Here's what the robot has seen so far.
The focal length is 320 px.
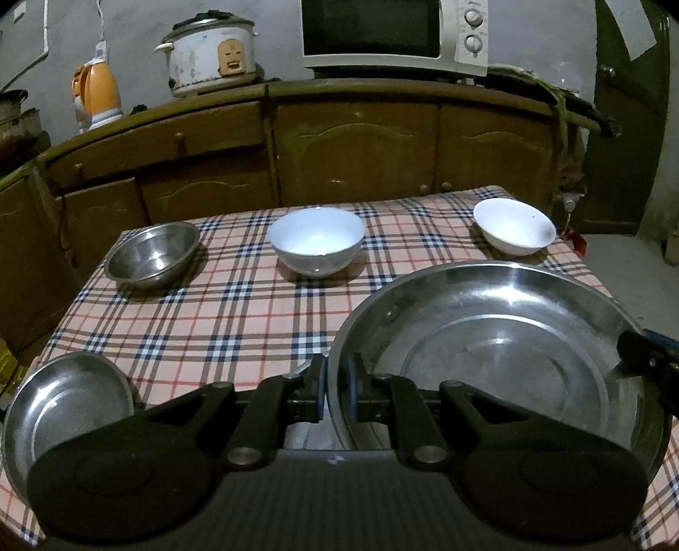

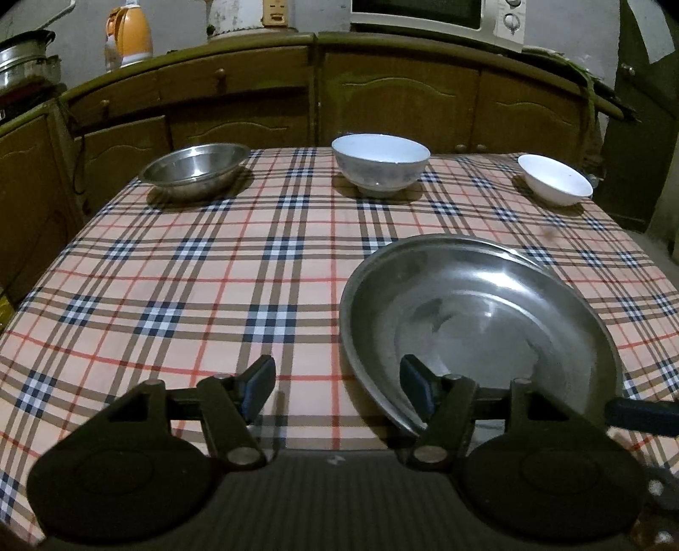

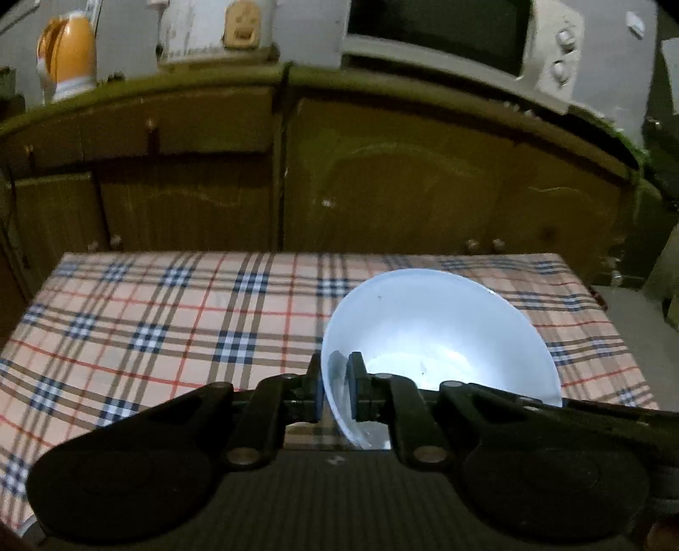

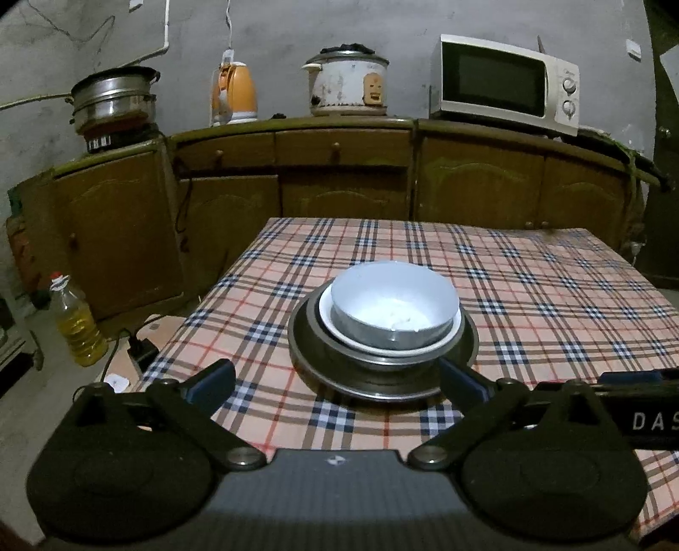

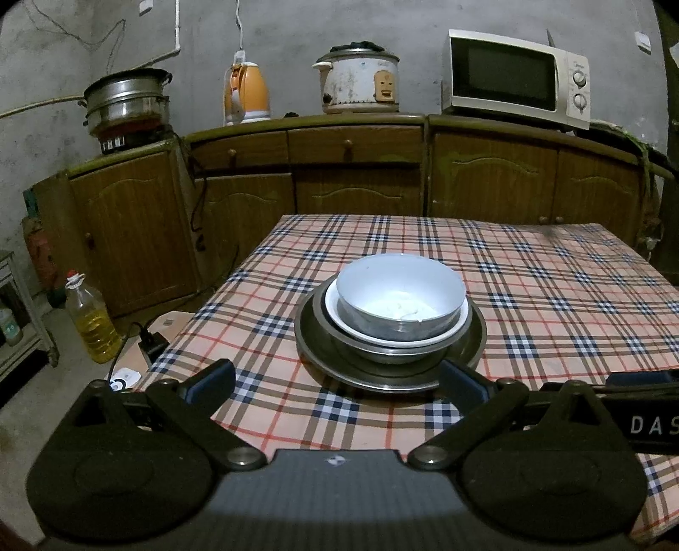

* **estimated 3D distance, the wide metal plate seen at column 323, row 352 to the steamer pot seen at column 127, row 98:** 1068 millimetres
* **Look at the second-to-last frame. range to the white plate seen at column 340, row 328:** 297 millimetres
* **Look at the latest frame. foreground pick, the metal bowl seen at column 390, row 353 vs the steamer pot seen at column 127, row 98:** the metal bowl
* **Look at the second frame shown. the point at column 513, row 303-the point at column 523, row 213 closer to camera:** the point at column 513, row 303
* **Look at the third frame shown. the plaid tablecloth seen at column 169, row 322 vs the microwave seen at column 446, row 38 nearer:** the plaid tablecloth
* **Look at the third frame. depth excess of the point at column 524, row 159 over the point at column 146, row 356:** 179 millimetres
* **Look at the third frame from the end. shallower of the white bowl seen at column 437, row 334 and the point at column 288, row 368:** the white bowl seen at column 437, row 334
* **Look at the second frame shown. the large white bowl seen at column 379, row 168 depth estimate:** 342 millimetres
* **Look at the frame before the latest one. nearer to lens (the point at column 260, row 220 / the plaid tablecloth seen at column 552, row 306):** the plaid tablecloth seen at column 552, row 306
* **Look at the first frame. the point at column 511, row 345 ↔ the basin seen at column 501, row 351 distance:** 11 millimetres
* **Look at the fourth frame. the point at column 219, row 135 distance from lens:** 829 millimetres
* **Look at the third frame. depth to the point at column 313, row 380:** 112 millimetres
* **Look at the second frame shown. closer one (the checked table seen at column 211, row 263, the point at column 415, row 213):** the checked table seen at column 211, row 263
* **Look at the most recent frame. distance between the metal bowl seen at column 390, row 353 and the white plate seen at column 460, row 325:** 79 millimetres
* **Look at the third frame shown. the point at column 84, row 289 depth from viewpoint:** 325 millimetres
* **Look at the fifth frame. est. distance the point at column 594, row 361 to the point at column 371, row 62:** 957 millimetres
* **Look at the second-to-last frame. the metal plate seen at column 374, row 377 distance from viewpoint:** 286 millimetres
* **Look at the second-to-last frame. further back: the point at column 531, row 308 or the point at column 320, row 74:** the point at column 320, row 74
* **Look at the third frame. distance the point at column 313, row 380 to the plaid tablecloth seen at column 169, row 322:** 271 millimetres
